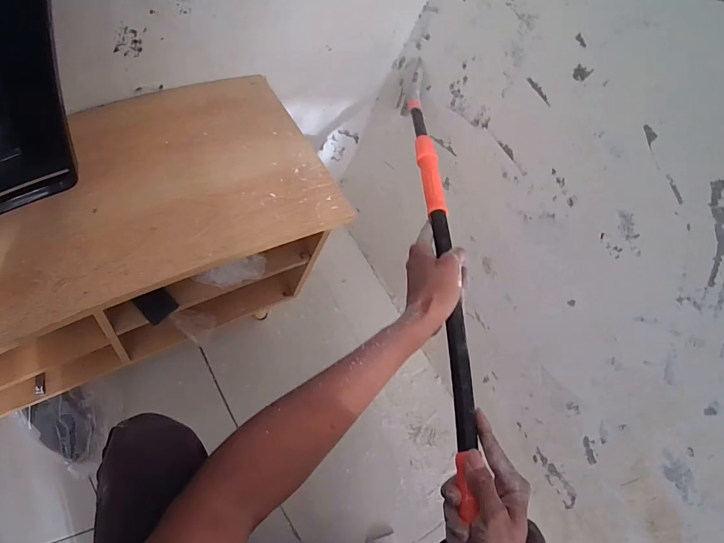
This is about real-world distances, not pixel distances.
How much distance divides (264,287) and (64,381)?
1.209ft

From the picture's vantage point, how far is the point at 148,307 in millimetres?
450

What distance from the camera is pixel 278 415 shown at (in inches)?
12.56

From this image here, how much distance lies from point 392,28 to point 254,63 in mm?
245

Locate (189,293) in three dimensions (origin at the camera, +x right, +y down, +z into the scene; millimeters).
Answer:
(-214, 25, 468)

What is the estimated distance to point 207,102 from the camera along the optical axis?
499 mm

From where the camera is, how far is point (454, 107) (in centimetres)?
62.2

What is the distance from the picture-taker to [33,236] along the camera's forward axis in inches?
12.73

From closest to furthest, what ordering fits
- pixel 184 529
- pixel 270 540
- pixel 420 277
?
pixel 184 529 → pixel 420 277 → pixel 270 540

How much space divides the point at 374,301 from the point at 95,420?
2.074ft

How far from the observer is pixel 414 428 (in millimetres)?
784

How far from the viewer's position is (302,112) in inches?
27.48

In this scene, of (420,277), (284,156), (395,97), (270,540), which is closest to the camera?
(420,277)

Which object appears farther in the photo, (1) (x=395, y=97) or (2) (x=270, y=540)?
(1) (x=395, y=97)

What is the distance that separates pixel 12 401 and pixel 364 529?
65.0cm

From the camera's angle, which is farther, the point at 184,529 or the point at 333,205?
the point at 333,205

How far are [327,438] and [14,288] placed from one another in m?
0.351

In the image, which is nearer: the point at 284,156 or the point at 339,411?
the point at 339,411

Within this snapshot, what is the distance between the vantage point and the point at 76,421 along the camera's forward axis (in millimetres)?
483

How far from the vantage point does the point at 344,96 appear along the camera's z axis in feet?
2.320

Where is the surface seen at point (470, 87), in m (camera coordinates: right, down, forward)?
(0.176, -0.298, 0.583)

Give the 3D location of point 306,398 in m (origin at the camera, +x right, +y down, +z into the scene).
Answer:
(-0.048, 0.111, 0.337)

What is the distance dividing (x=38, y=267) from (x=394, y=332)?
0.379 m
